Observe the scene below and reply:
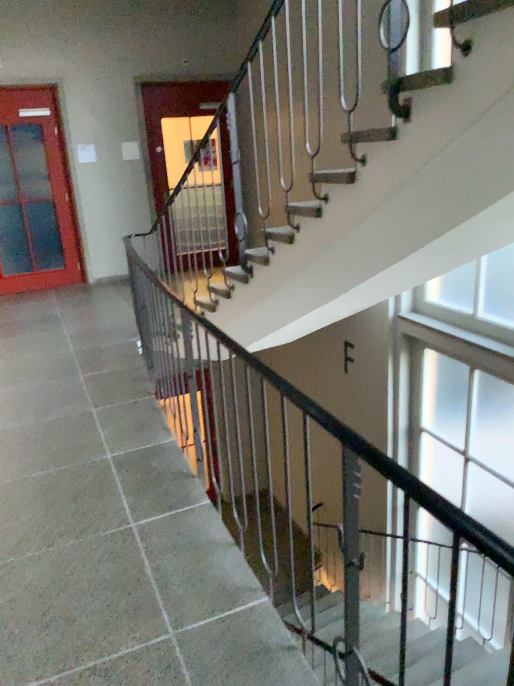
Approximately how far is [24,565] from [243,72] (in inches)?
102

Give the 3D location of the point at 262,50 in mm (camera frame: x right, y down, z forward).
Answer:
(32, -1407, 2814)

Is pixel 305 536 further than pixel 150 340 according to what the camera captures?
No

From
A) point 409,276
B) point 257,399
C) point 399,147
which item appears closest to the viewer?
point 257,399

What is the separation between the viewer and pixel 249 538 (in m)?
2.19

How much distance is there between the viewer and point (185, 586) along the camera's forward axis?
7.07ft

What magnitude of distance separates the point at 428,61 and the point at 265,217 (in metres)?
1.39

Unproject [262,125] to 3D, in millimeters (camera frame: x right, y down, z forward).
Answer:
(34, -1084, 2945)

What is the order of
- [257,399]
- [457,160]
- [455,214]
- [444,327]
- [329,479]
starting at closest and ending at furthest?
[329,479] < [257,399] < [457,160] < [455,214] < [444,327]

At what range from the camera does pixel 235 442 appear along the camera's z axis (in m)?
2.10

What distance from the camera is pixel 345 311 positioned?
3.85 meters

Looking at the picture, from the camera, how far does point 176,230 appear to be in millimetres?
4258

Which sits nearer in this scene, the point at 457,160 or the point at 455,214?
the point at 457,160

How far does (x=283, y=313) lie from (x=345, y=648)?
2371 millimetres

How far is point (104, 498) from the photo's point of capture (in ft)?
9.04

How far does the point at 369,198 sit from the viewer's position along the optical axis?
2.36 metres

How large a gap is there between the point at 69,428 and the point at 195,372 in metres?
1.40

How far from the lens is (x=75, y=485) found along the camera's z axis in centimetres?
288

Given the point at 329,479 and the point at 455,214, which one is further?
the point at 455,214

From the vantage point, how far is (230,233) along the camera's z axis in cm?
357

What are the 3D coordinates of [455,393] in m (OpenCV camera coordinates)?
(1.72, 0.50, 4.90)

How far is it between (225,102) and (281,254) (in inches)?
39.3

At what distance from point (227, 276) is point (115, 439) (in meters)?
1.27
